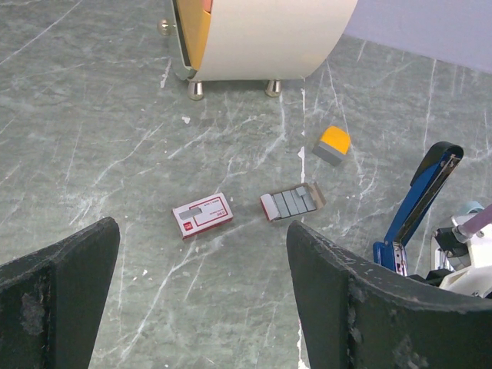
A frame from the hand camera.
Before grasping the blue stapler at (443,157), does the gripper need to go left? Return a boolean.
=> false
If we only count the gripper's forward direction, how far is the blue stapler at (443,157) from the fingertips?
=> 18.3 centimetres
